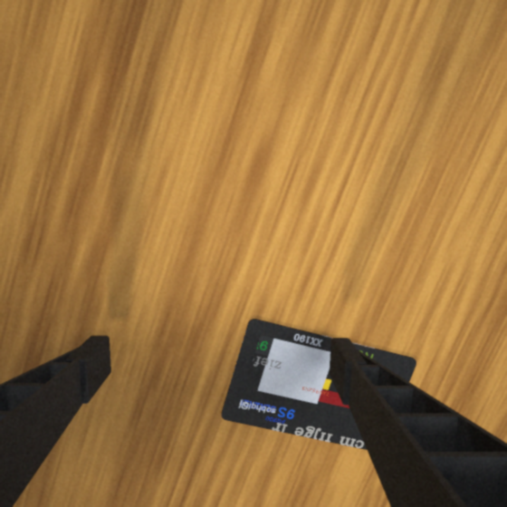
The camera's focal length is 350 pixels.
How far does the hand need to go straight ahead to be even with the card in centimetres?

About 1.4 cm along the axis.

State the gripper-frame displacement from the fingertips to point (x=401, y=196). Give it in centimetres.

That's 8.0 cm to the right, 6.7 cm up and 1.5 cm forward.

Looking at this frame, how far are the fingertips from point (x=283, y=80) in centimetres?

Approximately 11.8 cm.

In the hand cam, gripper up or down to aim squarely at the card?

Nudge it down.

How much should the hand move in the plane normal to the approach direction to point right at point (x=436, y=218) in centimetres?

Correction is 9.8 cm to the right and 5.8 cm up.

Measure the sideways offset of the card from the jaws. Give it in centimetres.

Should be 3.5 cm to the right.

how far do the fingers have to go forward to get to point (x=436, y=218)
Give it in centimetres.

Around 1.6 cm forward.

